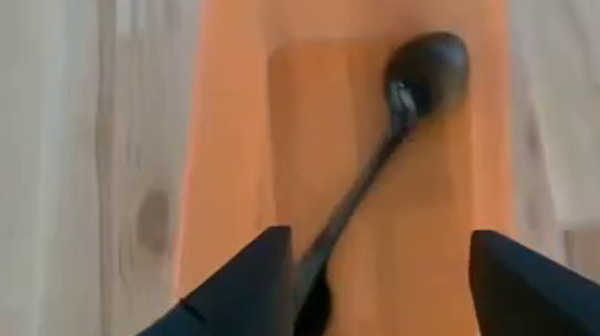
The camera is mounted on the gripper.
The distance separating the thin black spoon at pixel (375,168) from the fingertips is 182 mm.
